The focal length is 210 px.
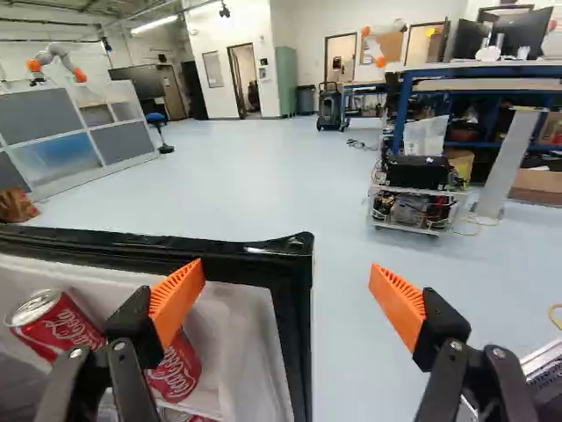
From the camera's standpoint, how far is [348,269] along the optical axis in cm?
121.6

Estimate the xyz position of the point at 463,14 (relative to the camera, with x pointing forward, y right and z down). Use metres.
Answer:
(4.685, 4.102, -4.944)

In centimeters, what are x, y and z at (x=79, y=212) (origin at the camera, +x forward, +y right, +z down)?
(215.3, -223.4, -10.1)

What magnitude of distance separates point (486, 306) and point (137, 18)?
1049.9 centimetres

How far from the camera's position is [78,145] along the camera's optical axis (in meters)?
2.729

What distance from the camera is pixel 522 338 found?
32.34 inches

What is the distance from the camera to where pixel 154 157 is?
145.05 inches

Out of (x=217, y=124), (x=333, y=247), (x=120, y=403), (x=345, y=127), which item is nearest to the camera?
(x=120, y=403)

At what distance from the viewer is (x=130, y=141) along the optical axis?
3276 mm

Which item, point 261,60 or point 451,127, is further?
point 261,60

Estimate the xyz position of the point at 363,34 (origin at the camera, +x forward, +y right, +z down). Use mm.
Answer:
(4231, 1496, -3873)

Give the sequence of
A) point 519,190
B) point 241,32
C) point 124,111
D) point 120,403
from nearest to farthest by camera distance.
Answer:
point 120,403 → point 519,190 → point 124,111 → point 241,32

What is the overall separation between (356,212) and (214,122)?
7616 mm

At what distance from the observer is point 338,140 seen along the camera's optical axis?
394.0 centimetres

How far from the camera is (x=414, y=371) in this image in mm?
760

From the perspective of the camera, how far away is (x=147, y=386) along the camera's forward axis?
8.5 centimetres

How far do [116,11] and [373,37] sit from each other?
768.9 cm

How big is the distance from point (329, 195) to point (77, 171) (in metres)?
3.420

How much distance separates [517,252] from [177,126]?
896.7 cm

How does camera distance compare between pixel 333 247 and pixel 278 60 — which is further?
pixel 278 60

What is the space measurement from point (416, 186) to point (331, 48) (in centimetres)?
668.8

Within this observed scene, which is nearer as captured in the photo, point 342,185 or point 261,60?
point 342,185

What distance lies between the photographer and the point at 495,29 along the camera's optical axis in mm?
2047
